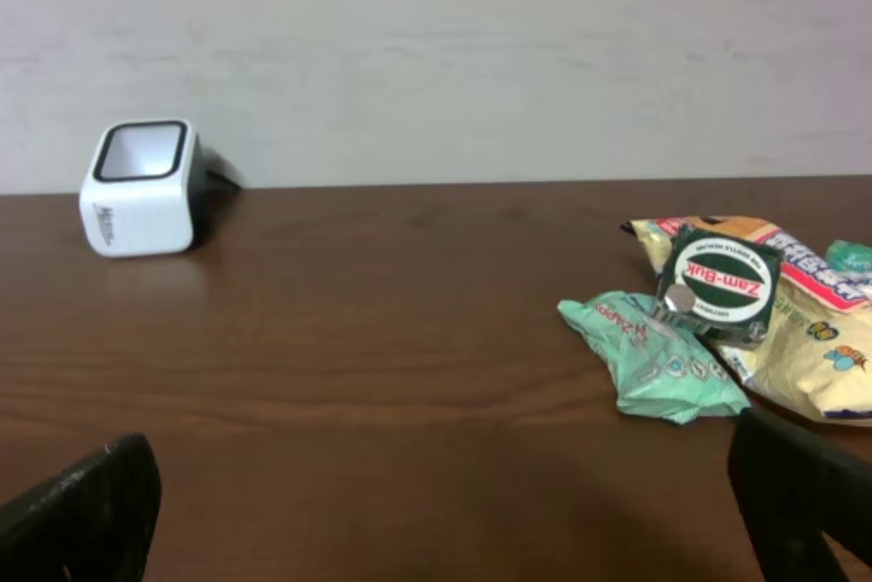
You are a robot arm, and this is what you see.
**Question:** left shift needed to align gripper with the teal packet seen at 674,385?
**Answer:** no

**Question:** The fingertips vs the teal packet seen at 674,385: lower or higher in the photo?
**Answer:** lower

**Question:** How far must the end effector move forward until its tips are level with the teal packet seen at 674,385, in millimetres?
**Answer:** roughly 182 mm

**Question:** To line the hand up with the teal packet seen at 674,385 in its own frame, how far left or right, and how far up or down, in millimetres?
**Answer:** 133 mm right, then 115 mm down

